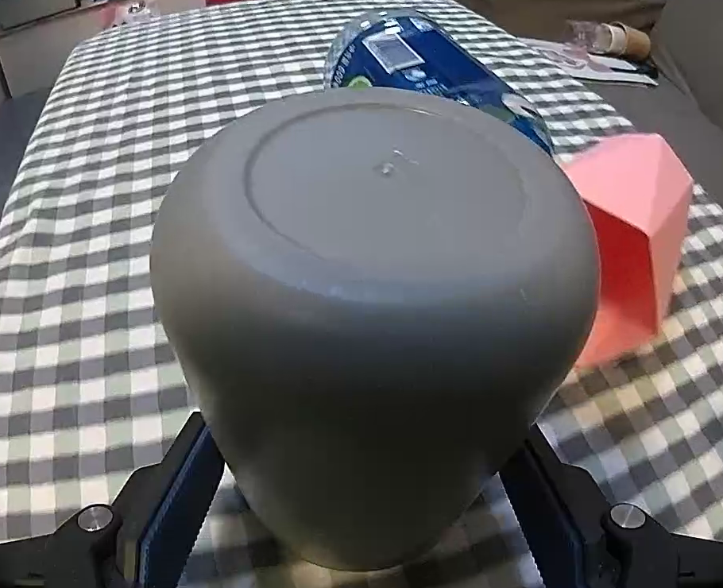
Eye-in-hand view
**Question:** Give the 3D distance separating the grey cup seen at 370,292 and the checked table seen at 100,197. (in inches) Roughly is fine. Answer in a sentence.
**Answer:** The real-world distance between the grey cup seen at 370,292 and the checked table seen at 100,197 is approximately 8in.

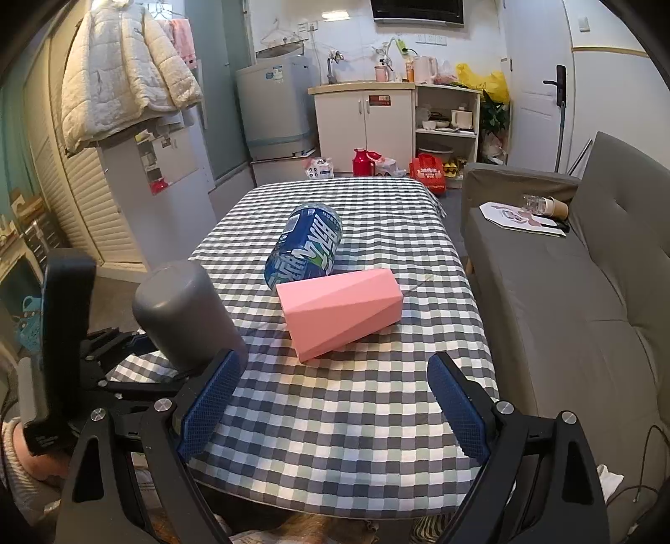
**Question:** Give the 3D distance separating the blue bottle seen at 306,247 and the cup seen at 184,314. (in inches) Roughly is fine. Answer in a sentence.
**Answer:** The real-world distance between the blue bottle seen at 306,247 and the cup seen at 184,314 is approximately 5in.

